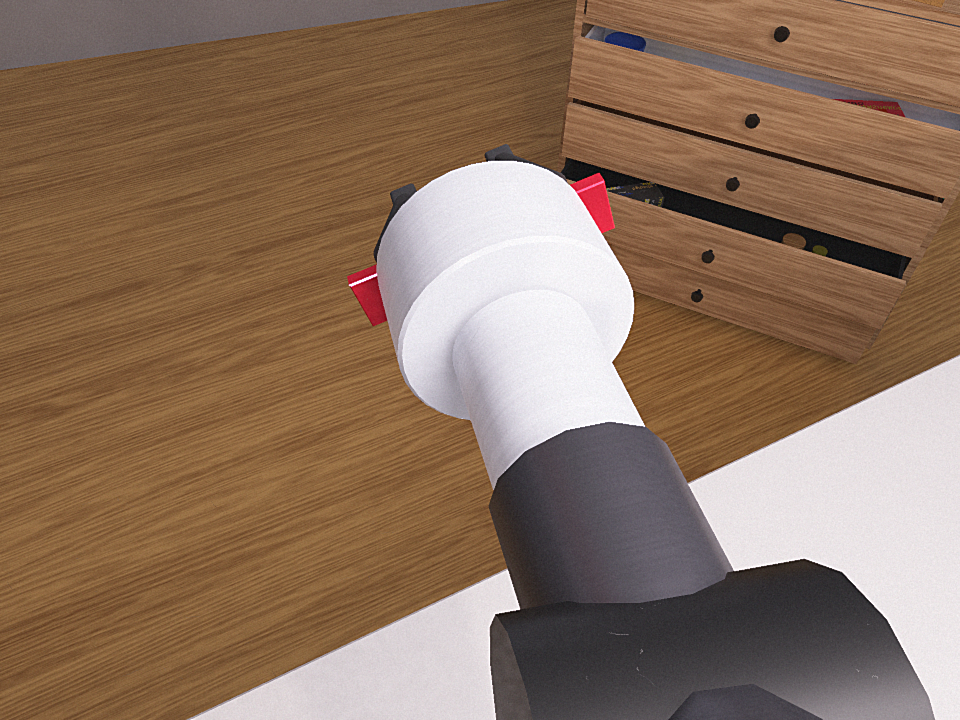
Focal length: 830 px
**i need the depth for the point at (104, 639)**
approx. 1.41 m

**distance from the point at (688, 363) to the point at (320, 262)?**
approx. 0.92 m

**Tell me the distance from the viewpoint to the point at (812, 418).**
approx. 1.77 m

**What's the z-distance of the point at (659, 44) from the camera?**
approx. 1.75 m

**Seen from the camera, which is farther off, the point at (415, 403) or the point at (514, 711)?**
the point at (415, 403)

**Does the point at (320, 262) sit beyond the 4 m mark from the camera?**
no

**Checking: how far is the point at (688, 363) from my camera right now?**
approx. 1.86 m

